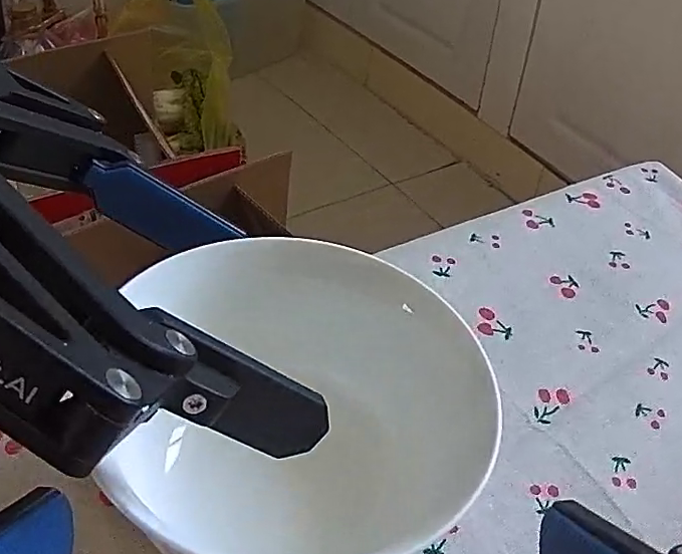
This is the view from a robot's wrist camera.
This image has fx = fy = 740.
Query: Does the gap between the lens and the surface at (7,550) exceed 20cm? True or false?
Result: false
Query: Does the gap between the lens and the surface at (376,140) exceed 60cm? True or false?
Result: true
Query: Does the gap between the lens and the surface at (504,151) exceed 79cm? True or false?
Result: true
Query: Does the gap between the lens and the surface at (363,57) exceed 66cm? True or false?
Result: true
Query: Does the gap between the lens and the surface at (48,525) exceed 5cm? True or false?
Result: true
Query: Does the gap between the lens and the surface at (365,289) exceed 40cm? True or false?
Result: false
